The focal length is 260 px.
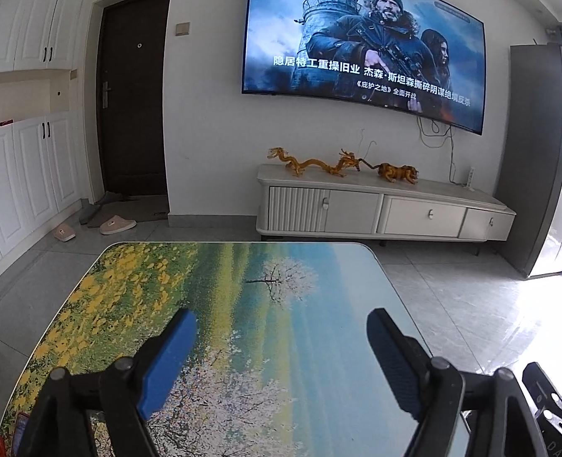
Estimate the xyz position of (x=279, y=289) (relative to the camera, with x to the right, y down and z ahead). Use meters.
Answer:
(-0.003, 0.097, 0.401)

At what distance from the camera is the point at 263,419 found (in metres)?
0.21

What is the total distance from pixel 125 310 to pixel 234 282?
18.6cm

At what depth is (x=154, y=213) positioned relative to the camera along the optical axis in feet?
5.81

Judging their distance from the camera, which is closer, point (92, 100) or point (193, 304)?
point (193, 304)

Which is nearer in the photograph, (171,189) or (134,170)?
(171,189)

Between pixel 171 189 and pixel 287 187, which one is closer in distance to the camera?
pixel 287 187

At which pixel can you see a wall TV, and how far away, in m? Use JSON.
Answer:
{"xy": [364, 43], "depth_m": 1.055}

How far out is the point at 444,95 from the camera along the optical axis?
1160 millimetres

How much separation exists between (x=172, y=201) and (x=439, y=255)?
69.35 inches

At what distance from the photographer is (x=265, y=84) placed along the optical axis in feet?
3.81

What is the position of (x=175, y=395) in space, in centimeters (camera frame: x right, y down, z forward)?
(-11.7, 18.2, 21.9)

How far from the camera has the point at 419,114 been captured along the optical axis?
1226 mm

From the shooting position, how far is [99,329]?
0.28 meters

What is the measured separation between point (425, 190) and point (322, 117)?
702mm

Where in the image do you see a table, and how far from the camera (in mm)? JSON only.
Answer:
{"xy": [285, 276], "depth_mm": 431}

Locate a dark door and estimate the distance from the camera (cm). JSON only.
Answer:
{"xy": [135, 97], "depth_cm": 171.4}

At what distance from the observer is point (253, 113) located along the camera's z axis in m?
1.29

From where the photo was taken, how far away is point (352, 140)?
4.436ft

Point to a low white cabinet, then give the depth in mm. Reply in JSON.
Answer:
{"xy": [381, 210], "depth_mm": 1267}

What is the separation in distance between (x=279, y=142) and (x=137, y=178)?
1450 millimetres
